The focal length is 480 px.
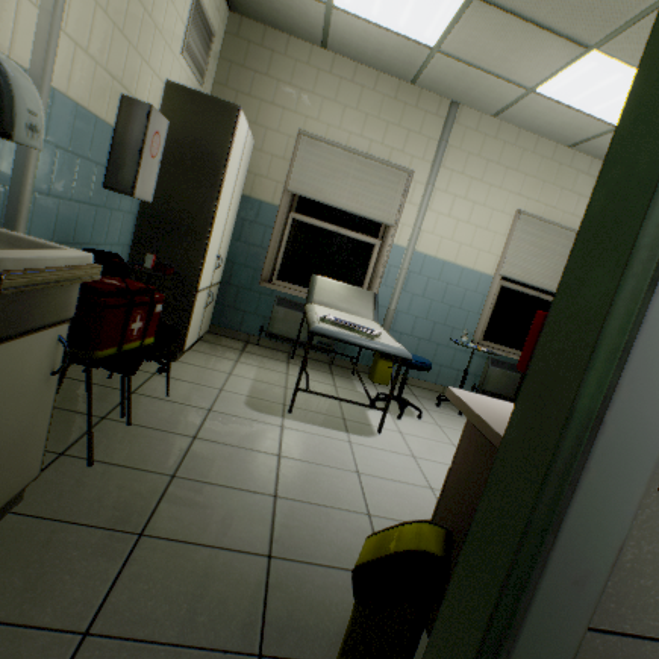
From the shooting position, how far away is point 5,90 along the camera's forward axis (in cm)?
188

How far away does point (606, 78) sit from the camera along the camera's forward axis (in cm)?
393

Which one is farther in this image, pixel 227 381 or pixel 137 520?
pixel 227 381

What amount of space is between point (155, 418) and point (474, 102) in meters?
4.64

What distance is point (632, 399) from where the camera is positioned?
0.82m

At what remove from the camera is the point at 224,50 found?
5.37 meters

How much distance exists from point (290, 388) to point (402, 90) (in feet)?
11.7

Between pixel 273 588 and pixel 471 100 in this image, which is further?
pixel 471 100

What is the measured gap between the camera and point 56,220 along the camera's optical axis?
9.43ft

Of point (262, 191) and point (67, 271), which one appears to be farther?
point (262, 191)

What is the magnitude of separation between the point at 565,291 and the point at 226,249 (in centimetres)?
450

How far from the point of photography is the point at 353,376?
563 centimetres

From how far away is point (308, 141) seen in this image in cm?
551

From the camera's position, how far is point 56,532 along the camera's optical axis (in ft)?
5.95

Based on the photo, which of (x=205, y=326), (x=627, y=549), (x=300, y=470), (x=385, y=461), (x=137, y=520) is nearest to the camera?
(x=627, y=549)

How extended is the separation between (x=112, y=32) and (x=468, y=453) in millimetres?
2991

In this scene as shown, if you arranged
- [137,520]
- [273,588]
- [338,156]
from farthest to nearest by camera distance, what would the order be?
1. [338,156]
2. [137,520]
3. [273,588]

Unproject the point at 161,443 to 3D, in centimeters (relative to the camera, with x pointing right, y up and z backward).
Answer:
(-90, -63, -272)

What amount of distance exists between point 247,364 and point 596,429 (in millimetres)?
4225

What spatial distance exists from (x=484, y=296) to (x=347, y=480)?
3.82m

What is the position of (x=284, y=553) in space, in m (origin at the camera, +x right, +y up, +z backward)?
(-0.18, -0.94, -2.00)

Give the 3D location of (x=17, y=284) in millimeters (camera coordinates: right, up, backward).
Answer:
(-778, 108, -1325)

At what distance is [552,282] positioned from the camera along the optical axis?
19.4 ft
